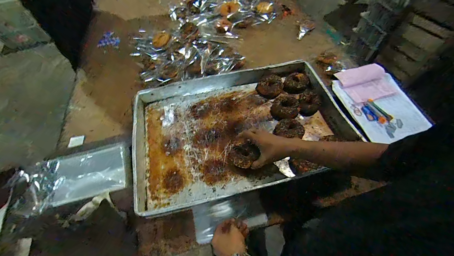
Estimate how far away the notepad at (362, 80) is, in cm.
71.0
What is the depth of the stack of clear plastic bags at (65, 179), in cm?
55.6
